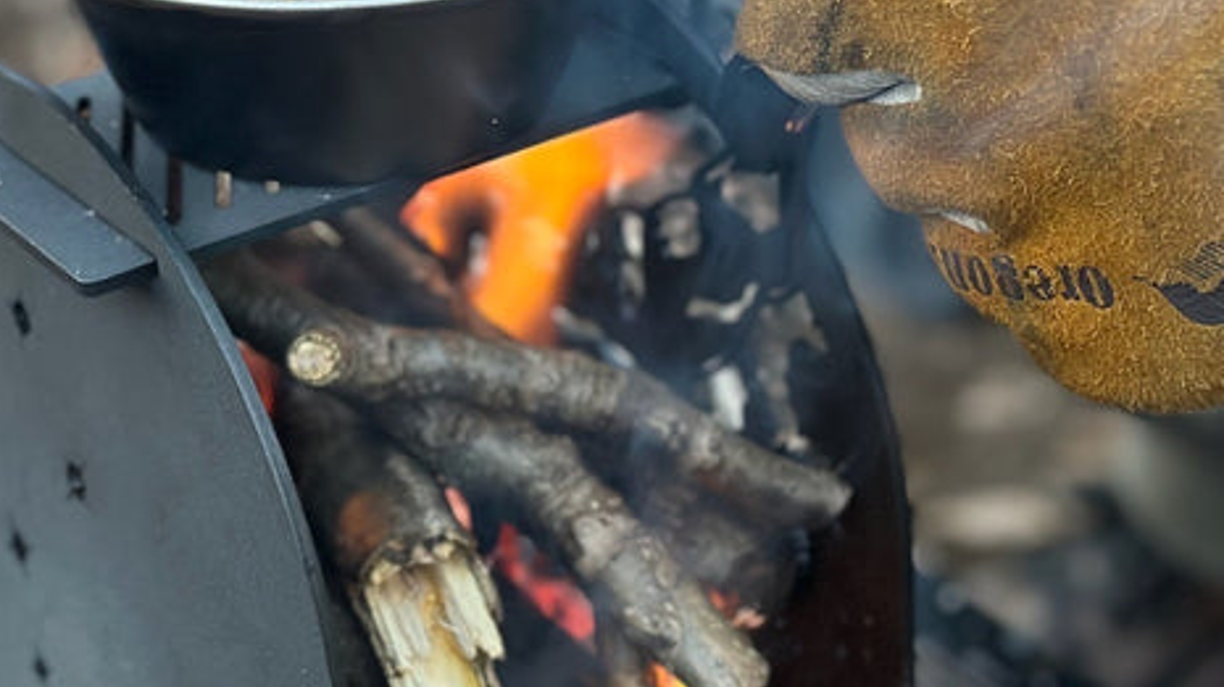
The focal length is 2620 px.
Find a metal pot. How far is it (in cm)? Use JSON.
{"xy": [343, 46], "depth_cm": 47.8}
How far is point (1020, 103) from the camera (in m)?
0.460
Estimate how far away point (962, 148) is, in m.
0.470
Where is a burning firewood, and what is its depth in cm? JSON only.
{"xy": [527, 493], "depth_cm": 54.7}
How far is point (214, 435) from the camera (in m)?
0.488
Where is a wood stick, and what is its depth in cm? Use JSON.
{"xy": [522, 385], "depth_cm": 54.9}
